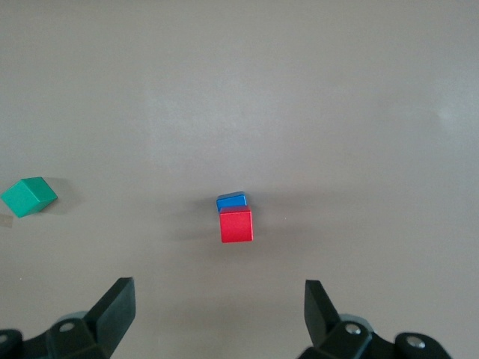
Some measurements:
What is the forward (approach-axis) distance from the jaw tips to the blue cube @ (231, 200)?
33.3 cm
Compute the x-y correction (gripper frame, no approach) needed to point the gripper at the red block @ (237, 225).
right by 0.8 cm; down by 4.2 cm
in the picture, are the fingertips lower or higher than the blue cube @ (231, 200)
lower
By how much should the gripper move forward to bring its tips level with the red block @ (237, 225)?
28.2 cm
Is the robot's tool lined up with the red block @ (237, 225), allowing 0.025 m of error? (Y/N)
N
